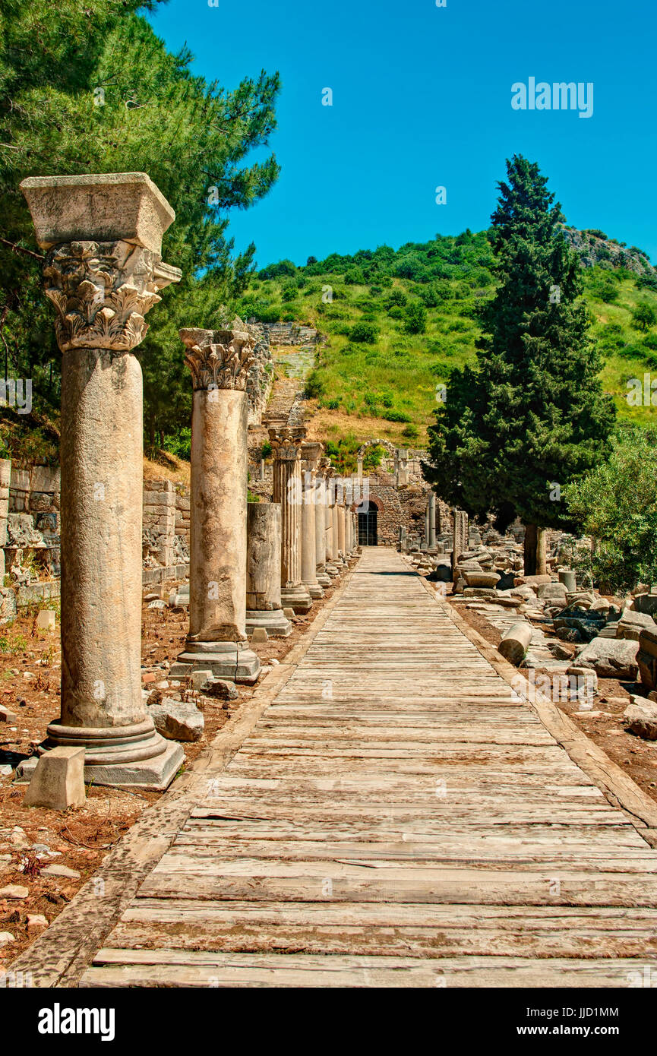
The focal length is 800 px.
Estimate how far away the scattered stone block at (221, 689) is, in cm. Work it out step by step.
Edges: (200, 685), (238, 695)
Actual span ≈ 34.2 cm
Apparent span = √((238 − 200)² + (695 − 685)²) = 39 px
Depth = focal length × actual span / apparent span = 800 × 34.2 / 39 = 701.5 cm
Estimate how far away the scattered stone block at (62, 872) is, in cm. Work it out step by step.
Edges: (38, 872), (80, 876)
Actual span ≈ 18.3 cm
Apparent span = √((80 − 38)² + (876 − 872)²) = 42 px
Depth = focal length × actual span / apparent span = 800 × 18.3 / 42 = 348.6 cm
